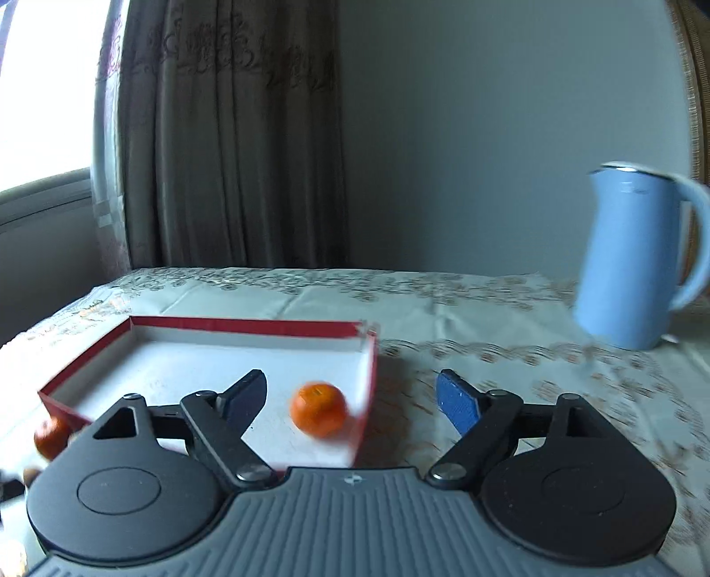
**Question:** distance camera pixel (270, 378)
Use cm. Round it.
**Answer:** Approximately 31 centimeters

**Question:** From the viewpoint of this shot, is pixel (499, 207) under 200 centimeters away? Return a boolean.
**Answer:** True

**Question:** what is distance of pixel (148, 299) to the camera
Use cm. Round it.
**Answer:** Approximately 50 centimeters

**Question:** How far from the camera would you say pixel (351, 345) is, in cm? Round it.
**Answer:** Approximately 35 centimeters

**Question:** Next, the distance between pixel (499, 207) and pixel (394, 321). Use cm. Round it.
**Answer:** Approximately 78 centimeters

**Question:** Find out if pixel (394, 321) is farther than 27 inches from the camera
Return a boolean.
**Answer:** False

